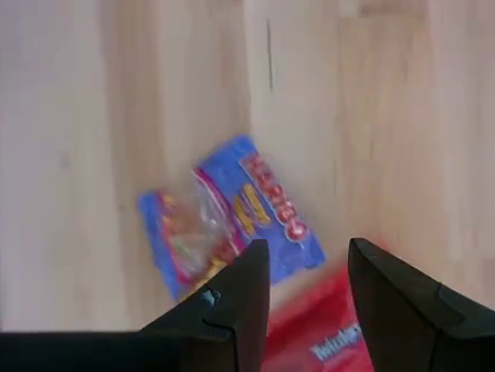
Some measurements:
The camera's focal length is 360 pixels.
[request] Between the claim that the red candy packet at pixel (316, 367) is further left than the purple-blue candy packet at pixel (235, 175) and the claim that the purple-blue candy packet at pixel (235, 175) is further left than the red candy packet at pixel (316, 367), which is correct, the second claim or the first claim? Format: JSON
[reply] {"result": "the second claim"}
[request] With x increasing to the right across the image, is the x-coordinate of the red candy packet at pixel (316, 367) less than that of the purple-blue candy packet at pixel (235, 175)? Format: JSON
[reply] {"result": "no"}
